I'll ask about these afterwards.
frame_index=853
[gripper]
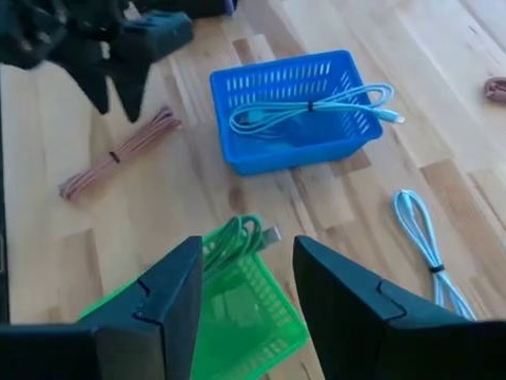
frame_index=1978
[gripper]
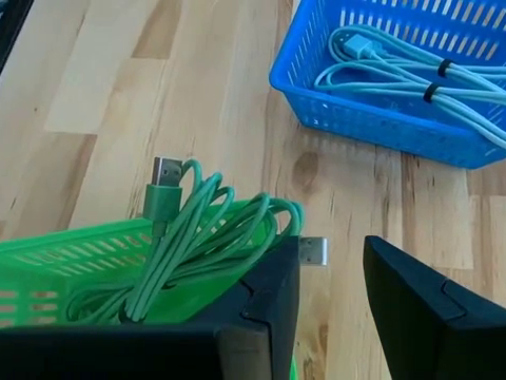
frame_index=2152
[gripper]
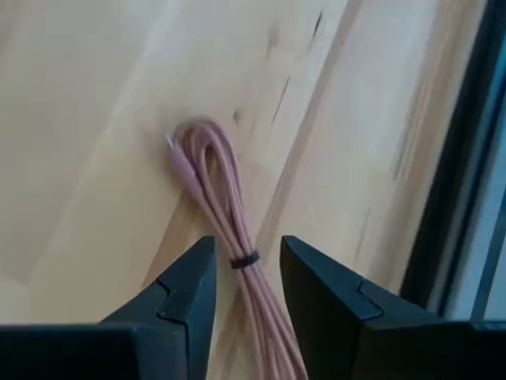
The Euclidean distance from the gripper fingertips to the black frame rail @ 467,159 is 17 cm.
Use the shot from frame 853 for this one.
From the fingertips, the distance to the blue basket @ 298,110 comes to 29 cm.
